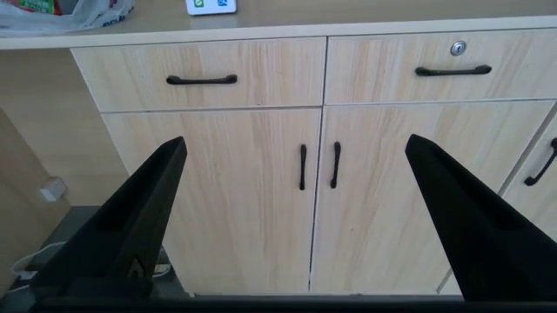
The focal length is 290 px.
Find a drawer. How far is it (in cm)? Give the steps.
Location: (277, 66)
Edge pixels: (86, 81), (323, 71)
Span in the image = √((323 - 86)² + (81 - 71)²) = 237 px
Real span ≈ 42.0 cm
Depth = focal length · real span / span in the image = 290 · 42.0 / 237 = 51.4 cm
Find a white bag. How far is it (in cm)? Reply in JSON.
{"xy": [93, 14], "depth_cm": 49.0}
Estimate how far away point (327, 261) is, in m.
0.872
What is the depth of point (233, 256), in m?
0.849
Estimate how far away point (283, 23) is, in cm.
45.6
